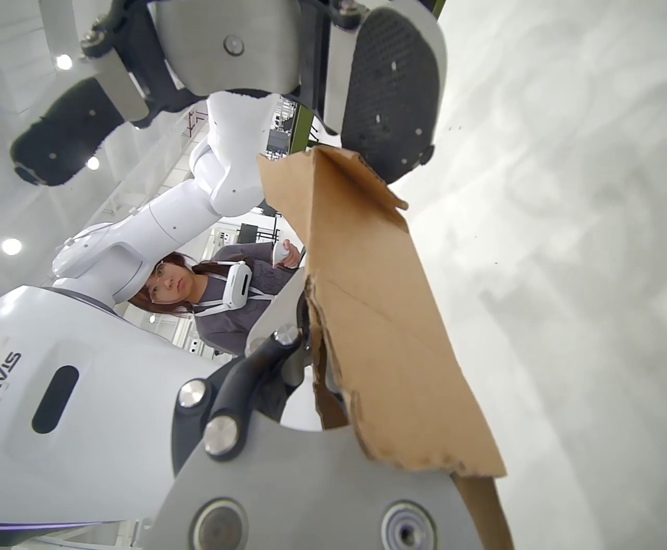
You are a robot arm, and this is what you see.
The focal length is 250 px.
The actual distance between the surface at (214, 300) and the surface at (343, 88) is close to 91.2 cm.
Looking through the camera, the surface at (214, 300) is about 89.0 cm away.
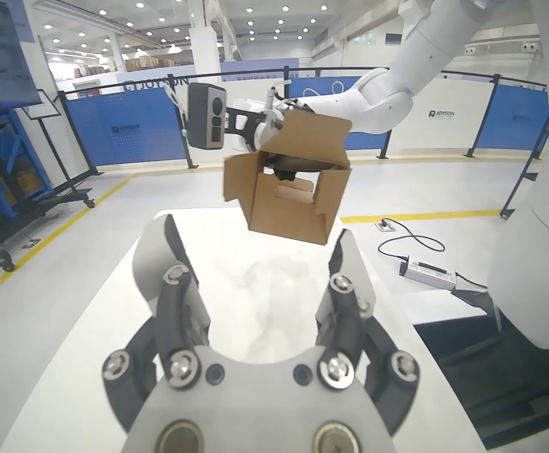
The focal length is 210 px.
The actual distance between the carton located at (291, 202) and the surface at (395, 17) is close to 632.9 cm.
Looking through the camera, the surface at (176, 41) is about 409.8 cm away.
